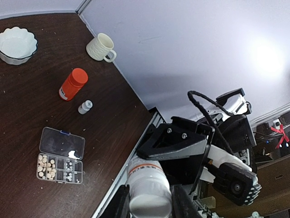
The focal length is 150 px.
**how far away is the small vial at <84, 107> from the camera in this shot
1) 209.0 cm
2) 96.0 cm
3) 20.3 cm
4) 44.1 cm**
4

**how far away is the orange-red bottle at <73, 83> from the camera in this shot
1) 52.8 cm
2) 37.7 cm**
2

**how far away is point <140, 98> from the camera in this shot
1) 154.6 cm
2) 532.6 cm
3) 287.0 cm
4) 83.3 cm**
4

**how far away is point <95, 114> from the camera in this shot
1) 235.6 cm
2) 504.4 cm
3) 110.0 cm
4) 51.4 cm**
4

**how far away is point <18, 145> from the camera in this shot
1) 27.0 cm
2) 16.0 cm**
1

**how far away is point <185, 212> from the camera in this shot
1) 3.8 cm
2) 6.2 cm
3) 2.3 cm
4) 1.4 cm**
2

